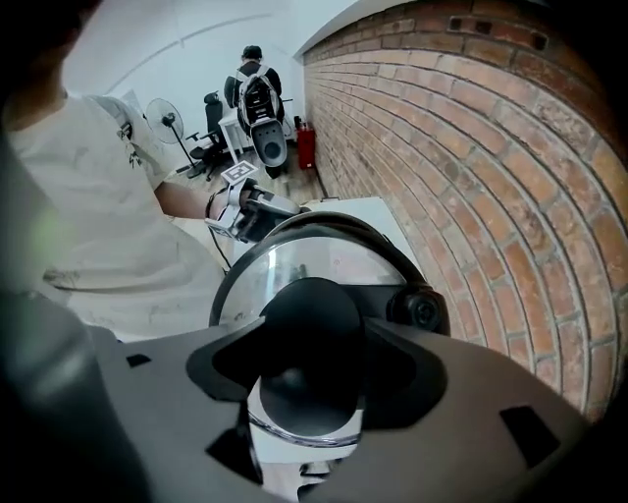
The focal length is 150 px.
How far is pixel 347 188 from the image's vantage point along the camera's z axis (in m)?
0.92

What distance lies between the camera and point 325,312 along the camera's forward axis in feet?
0.31

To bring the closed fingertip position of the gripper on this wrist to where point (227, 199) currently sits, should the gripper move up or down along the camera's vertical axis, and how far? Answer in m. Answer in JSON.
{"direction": "up", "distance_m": 0.145}

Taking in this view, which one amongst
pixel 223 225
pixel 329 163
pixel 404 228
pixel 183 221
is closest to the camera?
pixel 223 225

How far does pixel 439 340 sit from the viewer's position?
0.185 feet

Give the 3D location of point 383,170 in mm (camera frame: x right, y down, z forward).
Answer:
(270, -306, 524)

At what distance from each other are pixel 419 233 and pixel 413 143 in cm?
27.2

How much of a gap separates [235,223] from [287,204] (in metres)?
0.10

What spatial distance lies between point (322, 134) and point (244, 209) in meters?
1.37

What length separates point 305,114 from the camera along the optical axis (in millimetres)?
1730

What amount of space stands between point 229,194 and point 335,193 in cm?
108.5

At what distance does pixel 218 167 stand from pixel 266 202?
2.72 m

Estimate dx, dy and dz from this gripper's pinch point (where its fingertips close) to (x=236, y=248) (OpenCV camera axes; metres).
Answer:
(-0.265, -0.051, 0.378)

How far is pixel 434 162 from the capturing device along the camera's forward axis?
29.4 cm

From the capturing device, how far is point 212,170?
2.02m

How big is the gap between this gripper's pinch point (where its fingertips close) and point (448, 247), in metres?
0.41

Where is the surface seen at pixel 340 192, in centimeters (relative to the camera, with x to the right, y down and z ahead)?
(18.9, -42.3, 109.1)

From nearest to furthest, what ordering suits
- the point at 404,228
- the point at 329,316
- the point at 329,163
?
the point at 329,316, the point at 404,228, the point at 329,163

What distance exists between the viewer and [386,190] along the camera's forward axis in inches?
21.15

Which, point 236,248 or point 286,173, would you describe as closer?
point 236,248

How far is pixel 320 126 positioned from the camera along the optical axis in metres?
1.21

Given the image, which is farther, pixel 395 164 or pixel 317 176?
pixel 317 176

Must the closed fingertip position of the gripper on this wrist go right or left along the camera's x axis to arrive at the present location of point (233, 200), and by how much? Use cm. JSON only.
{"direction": "left", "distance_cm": 14.3}

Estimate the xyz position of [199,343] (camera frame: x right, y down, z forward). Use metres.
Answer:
(-0.057, 0.048, 0.055)

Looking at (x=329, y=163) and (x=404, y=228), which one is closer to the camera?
(x=404, y=228)

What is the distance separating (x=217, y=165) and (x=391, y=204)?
2.84 meters

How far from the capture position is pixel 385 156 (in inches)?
19.18
